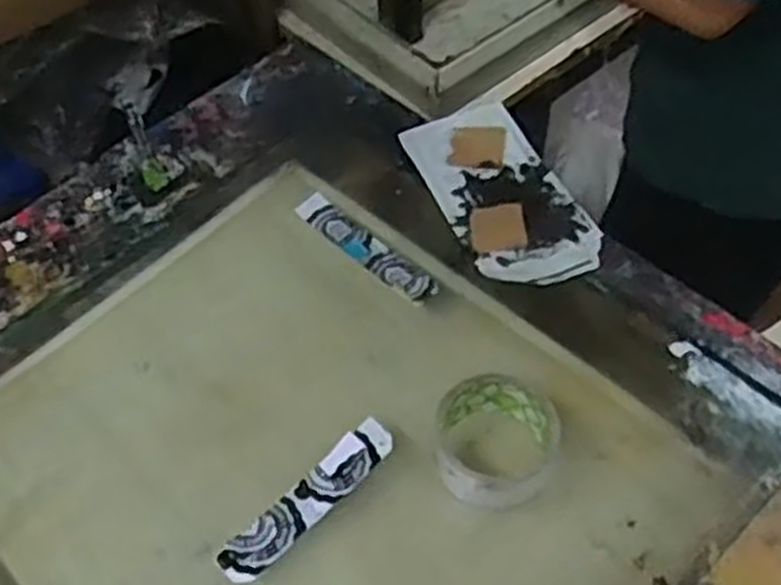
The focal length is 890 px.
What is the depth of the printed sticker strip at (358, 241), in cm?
79.6
